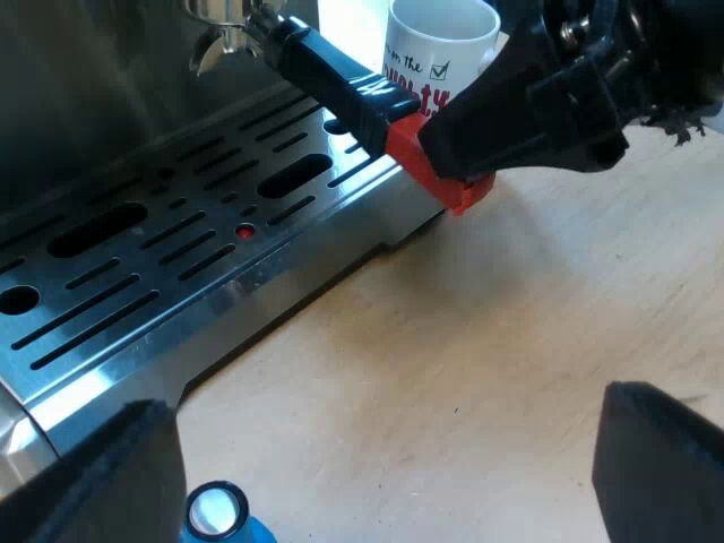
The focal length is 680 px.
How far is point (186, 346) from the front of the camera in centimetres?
33.4

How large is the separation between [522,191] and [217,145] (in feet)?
0.746

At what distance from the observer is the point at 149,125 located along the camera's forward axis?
40.8 centimetres

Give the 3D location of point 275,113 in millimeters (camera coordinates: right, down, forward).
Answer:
(-64, -116, 455)

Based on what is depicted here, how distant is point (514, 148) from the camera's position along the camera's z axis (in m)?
0.230

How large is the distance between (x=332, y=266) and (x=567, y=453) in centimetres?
16.5

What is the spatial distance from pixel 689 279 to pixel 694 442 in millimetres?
414

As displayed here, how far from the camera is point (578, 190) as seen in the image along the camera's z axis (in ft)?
1.719

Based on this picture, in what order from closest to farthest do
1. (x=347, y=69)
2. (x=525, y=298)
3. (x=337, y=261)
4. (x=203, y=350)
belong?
1. (x=347, y=69)
2. (x=203, y=350)
3. (x=337, y=261)
4. (x=525, y=298)

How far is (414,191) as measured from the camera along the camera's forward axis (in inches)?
17.04

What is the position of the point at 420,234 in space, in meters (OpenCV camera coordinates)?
(0.034, -0.037, 0.473)

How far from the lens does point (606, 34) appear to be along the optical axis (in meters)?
0.198

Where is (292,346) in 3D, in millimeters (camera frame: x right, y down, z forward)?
(-46, 34, 397)

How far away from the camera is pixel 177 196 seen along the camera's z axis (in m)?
0.391

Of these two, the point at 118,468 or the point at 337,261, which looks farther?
the point at 337,261

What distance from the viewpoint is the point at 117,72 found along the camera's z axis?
0.371m

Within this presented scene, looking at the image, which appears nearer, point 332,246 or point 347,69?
point 347,69

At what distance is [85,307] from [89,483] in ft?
0.875

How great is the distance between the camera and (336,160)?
1.401 ft

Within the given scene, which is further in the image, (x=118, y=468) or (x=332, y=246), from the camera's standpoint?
(x=332, y=246)

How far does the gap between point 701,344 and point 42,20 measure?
0.407 metres

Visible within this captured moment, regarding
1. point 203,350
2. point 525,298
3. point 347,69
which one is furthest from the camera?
point 525,298

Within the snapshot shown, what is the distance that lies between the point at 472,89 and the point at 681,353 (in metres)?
0.265
